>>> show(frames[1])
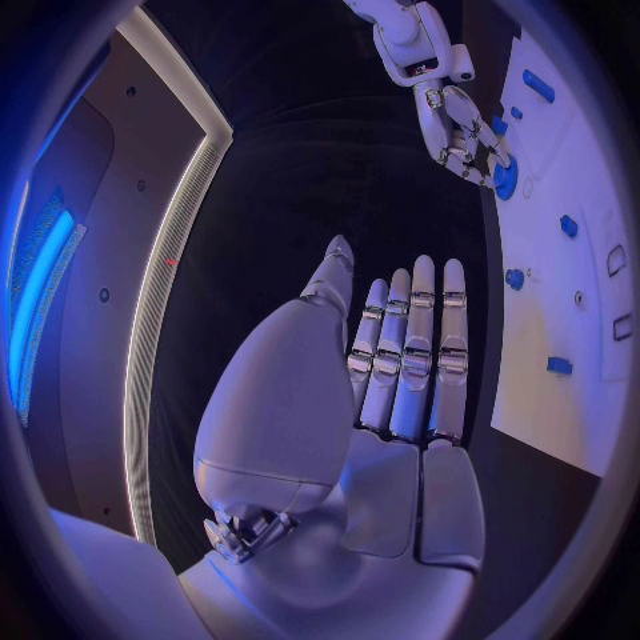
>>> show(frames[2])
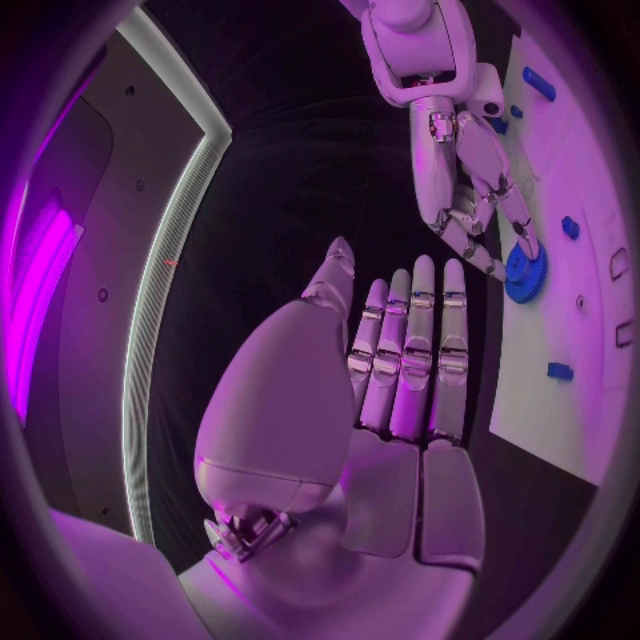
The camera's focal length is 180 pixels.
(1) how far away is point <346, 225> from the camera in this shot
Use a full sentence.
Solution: In camera coordinates, point <346, 225> has a depth of 663 millimetres.
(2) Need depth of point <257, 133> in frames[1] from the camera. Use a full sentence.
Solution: By my estimate, point <257, 133> in frames[1] is 1056 millimetres from the camera.
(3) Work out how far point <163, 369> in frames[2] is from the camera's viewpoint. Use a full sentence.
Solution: Point <163, 369> in frames[2] has a depth from the camera of 810 millimetres.
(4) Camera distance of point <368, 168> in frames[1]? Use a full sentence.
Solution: The distance from the camera to point <368, 168> in frames[1] is 699 millimetres.
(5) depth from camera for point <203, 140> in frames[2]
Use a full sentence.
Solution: In camera coordinates, point <203, 140> in frames[2] has a depth of 929 millimetres.
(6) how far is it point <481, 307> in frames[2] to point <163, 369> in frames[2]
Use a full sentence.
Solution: Measured point to point, point <481, 307> in frames[2] and point <163, 369> in frames[2] are 1532 millimetres apart.
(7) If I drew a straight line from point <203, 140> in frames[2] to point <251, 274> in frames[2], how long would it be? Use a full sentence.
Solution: The estimated distance from point <251, 274> in frames[2] to point <203, 140> in frames[2] is 1117 millimetres.
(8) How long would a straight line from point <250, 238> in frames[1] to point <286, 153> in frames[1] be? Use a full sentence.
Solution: A straight line from point <250, 238> in frames[1] to point <286, 153> in frames[1] would be 485 millimetres long.
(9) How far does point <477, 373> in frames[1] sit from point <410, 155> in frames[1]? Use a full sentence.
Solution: In the real scene, point <410, 155> in frames[1] and point <477, 373> in frames[1] are separated by 788 millimetres, point to point.
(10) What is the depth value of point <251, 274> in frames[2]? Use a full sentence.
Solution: The camera is separated from point <251, 274> in frames[2] by 739 millimetres.
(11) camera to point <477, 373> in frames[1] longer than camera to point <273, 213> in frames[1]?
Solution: no
